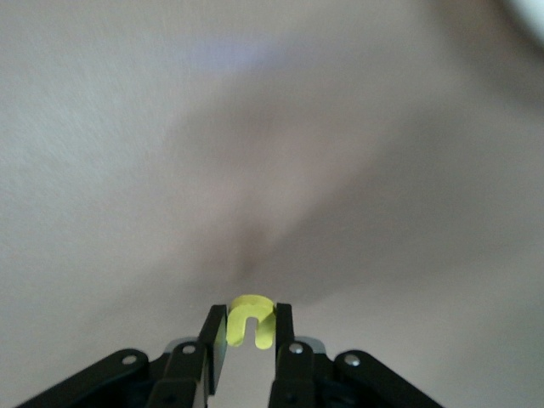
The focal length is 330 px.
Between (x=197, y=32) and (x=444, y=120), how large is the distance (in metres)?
0.13

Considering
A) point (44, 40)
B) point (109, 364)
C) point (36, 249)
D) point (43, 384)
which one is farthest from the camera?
point (43, 384)

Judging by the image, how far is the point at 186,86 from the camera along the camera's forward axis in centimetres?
15.0

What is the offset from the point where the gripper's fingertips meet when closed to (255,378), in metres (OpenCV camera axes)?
(-0.001, 0.046, 0.035)

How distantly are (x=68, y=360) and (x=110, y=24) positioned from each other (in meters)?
0.18

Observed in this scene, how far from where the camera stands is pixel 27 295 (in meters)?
0.17

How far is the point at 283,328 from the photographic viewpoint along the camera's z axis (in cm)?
13.4

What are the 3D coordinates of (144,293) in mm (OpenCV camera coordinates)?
(-70, 48, 177)

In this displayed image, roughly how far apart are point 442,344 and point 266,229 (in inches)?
5.40

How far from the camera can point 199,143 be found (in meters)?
0.16

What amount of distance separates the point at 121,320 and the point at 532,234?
238mm

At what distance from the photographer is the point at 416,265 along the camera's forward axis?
18.7 cm

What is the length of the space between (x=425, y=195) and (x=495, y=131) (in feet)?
0.15

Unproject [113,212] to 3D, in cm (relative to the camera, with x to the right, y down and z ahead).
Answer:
(-8.0, 0.3, 16.3)

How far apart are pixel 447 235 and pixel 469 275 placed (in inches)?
1.27

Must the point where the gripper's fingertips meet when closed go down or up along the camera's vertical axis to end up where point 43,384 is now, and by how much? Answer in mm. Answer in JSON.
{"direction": "down", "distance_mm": 43}

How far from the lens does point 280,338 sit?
0.13m

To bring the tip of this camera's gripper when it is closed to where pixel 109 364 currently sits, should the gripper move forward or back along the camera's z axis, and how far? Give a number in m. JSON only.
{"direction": "back", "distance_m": 0.056}

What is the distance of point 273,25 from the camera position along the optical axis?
146mm

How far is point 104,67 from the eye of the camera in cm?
14.5

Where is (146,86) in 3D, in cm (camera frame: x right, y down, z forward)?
(-5.8, -5.4, 14.9)

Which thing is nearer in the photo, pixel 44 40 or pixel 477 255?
pixel 44 40

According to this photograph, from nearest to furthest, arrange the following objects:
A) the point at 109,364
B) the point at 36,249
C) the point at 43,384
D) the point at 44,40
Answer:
the point at 109,364, the point at 44,40, the point at 36,249, the point at 43,384

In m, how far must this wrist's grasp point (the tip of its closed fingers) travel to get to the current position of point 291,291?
0.03

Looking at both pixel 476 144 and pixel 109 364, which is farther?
pixel 476 144

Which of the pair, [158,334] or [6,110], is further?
[158,334]

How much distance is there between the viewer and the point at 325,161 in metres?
0.17
